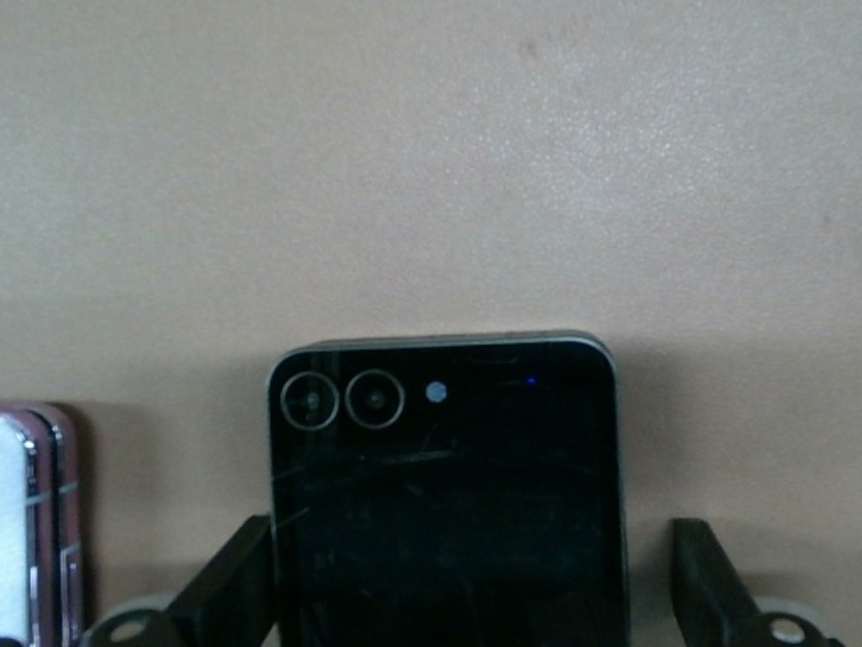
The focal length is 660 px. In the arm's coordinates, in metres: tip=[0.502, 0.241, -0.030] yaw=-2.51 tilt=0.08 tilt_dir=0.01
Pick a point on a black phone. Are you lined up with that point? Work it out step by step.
Black phone: at (447, 514)
Going straight down, the gripper lands at: (478, 531)
Error right in the image: about -0.001 m
Error up in the image: about 0.019 m
Image right, in the arm's axes = (cos(yaw), sin(yaw)) = (cos(-2.51), sin(-2.51)) = (-0.807, -0.590)
Image up, in the arm's axes = (-sin(yaw), cos(yaw)) = (0.590, -0.807)
Move = error right * image right + error up * image up = -0.001 * (-0.807, -0.590) + 0.019 * (0.590, -0.807) = (0.012, -0.015) m
New position = tip + move = (0.502, 0.241) + (0.012, -0.015) = (0.514, 0.226) m
Distance to move = sqrt(0.012^2 + (-0.015)^2) = 0.019 m
Lined up (within 0.02 m)? 0.019 < 0.02, so yes
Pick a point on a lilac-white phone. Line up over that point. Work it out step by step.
Lilac-white phone: at (24, 522)
Going straight down, the gripper lands at: (478, 531)
Error right in the image: about -0.087 m
Error up in the image: about 0.017 m
Image right, in the arm's axes = (cos(yaw), sin(yaw)) = (cos(-2.51), sin(-2.51)) = (-0.807, -0.590)
Image up, in the arm's axes = (-sin(yaw), cos(yaw)) = (0.590, -0.807)
Move = error right * image right + error up * image up = -0.087 * (-0.807, -0.590) + 0.017 * (0.590, -0.807) = (0.080, 0.038) m
New position = tip + move = (0.502, 0.241) + (0.080, 0.038) = (0.582, 0.279) m
Distance to move = sqrt(0.080^2 + 0.038^2) = 0.089 m
Lined up to begin with (within 0.02 m)? 0.089 >= 0.02, so no
